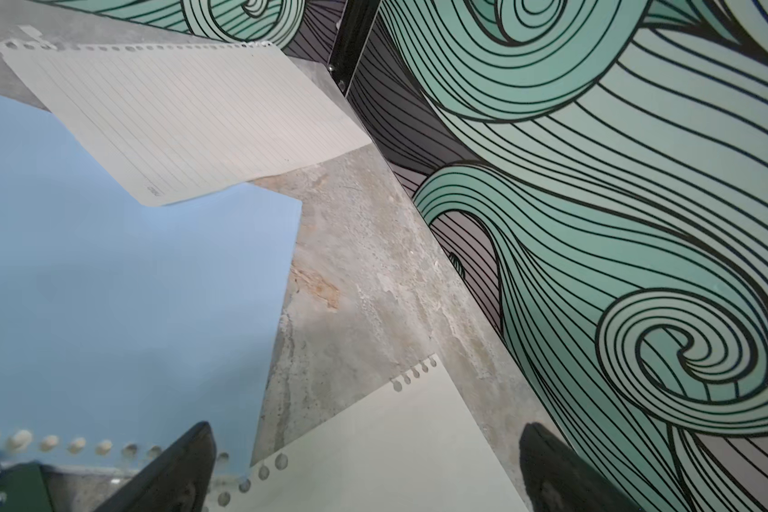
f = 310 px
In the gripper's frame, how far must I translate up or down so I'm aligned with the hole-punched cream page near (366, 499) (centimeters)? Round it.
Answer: Go 10 cm down.
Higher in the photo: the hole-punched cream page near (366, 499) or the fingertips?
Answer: In the photo, the fingertips appear higher than the hole-punched cream page near (366, 499).
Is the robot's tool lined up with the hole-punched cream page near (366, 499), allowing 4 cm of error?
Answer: no
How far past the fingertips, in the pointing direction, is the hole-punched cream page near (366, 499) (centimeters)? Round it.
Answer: About 4 cm along the axis.
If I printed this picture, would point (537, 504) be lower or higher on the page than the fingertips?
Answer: In the picture, point (537, 504) appears lower than the fingertips.
